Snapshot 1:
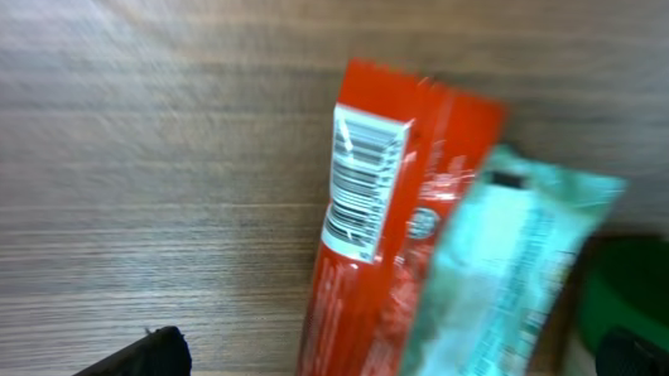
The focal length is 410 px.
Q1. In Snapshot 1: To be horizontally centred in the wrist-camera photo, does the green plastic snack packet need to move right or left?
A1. left

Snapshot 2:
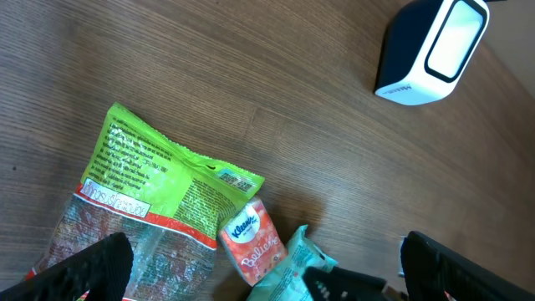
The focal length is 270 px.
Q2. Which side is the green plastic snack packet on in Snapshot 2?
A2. left

